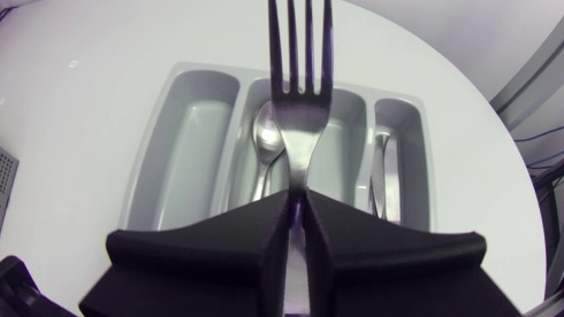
the organizer @ x=202, y=134 to the knife @ x=380, y=169 straight line = 206 mm.
the knife @ x=380, y=169 camera range = 280 mm.
closer to viewer the spoon @ x=267, y=140 vs the spot at x=145, y=61 = The spoon @ x=267, y=140.
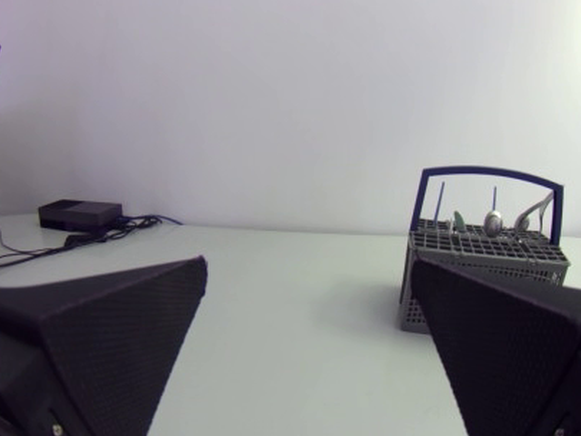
the spot at x=280, y=408 to the black box @ x=83, y=215 straight line = 675 mm.
the spot at x=162, y=294 camera range = 77 mm.
closer to viewer the black box @ x=83, y=215 vs the spot at x=280, y=408 = The spot at x=280, y=408.
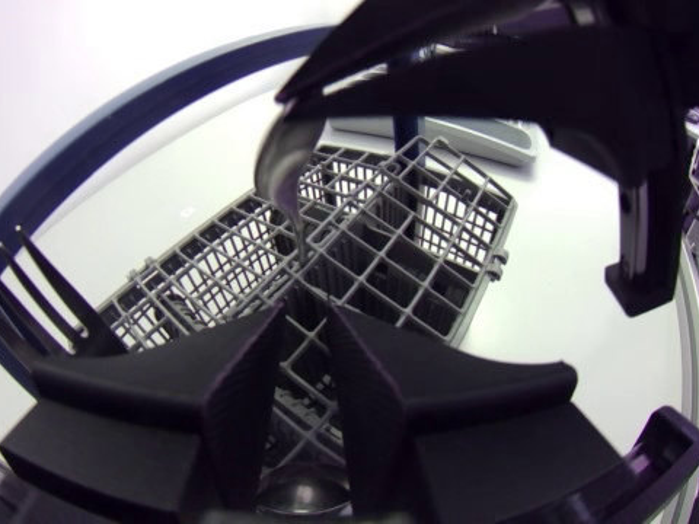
the spot at x=490, y=93 to the silver spoon @ x=280, y=163 straight line = 51 mm.
the silver spoon @ x=280, y=163 camera range = 77 mm.
closer to viewer the spot at x=166, y=248 vs the spot at x=567, y=165 = The spot at x=166, y=248.
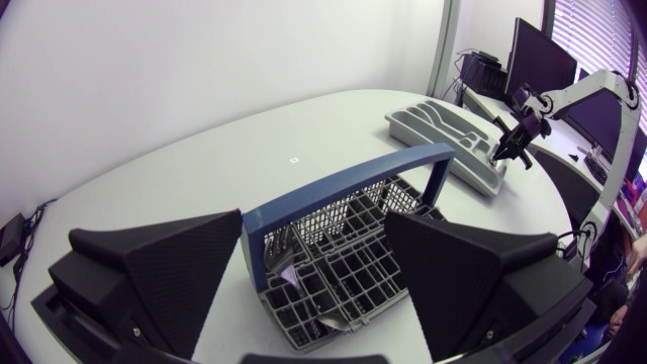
the spot at x=345, y=55 to the blue handle @ x=344, y=181 straight line = 776 mm.
the spot at x=417, y=96 camera range = 890 mm.
closer to viewer the spot at x=430, y=80 vs the spot at x=435, y=156 = The spot at x=435, y=156.
